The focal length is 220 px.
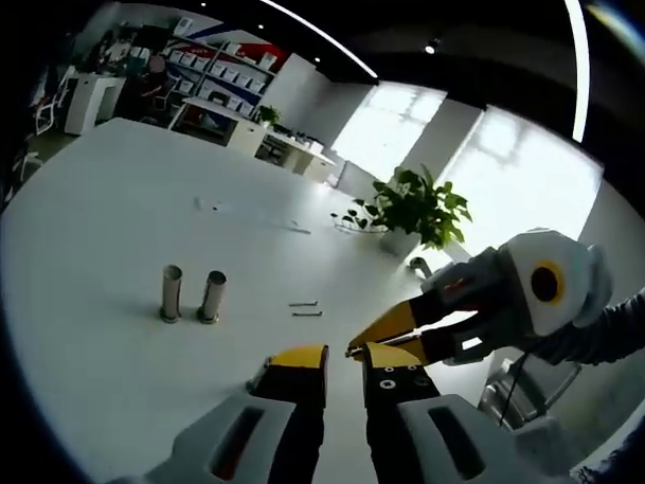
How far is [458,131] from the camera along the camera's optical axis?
225.6 centimetres

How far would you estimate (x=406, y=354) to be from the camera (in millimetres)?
89

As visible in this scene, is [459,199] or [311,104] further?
[311,104]

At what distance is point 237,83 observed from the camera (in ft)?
12.26

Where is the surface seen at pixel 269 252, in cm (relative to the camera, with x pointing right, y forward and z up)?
(-10.0, 41.5, -2.0)

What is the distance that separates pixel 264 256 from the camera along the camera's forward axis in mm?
393

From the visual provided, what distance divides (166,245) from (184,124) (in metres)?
4.89

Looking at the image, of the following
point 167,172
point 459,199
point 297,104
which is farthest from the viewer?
point 297,104

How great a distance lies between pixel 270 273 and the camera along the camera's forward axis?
1.197ft

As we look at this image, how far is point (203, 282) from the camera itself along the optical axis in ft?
0.88

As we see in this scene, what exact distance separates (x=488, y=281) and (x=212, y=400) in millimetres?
254

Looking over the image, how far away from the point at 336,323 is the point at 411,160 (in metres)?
2.92

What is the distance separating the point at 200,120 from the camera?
370.8 cm

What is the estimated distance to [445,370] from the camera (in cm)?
36.0

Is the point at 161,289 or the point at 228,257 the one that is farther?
the point at 228,257

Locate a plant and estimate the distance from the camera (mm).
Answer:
[414, 205], 759 mm

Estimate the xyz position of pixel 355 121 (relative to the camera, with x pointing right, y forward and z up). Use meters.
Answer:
(0.620, 4.009, 2.435)

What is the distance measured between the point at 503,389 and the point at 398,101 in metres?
4.27
